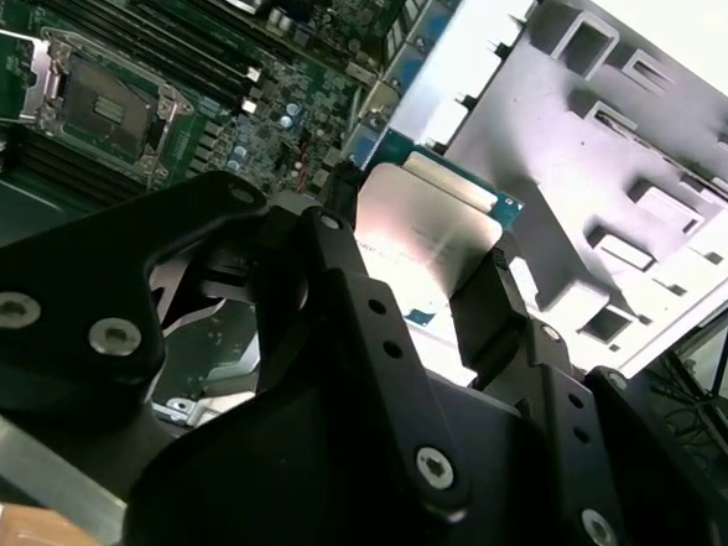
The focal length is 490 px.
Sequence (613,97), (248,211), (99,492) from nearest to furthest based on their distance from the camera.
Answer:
(99,492) < (248,211) < (613,97)

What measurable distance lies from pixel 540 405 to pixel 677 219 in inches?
14.14

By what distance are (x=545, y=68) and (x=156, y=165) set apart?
283mm

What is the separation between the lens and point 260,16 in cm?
25.0

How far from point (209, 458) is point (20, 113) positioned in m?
0.36

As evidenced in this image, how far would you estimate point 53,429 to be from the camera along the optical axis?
6.4 cm

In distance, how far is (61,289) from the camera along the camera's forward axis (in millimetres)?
71

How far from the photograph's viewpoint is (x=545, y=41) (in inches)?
11.89

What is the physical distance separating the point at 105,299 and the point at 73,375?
14 mm

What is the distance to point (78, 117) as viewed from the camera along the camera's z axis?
0.34 metres

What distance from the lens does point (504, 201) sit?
15.6 cm

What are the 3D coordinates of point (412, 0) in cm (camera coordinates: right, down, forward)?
(2.7, -14.8, 26.3)

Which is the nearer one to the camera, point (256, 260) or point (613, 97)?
point (256, 260)

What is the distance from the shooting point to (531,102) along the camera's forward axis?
1.115 feet

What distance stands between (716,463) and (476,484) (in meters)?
2.30

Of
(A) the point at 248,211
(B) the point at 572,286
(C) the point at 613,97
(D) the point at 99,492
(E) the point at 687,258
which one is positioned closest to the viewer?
(D) the point at 99,492

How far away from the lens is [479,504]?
0.233 feet

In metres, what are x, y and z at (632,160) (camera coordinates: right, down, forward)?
(0.200, -0.084, 0.361)

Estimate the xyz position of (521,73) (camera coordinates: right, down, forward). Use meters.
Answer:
(0.107, -0.135, 0.329)

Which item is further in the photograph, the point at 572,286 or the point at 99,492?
the point at 572,286

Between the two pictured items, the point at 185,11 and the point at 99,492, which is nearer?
the point at 99,492

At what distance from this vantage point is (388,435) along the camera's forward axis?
6.7 centimetres

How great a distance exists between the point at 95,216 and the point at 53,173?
0.34 m
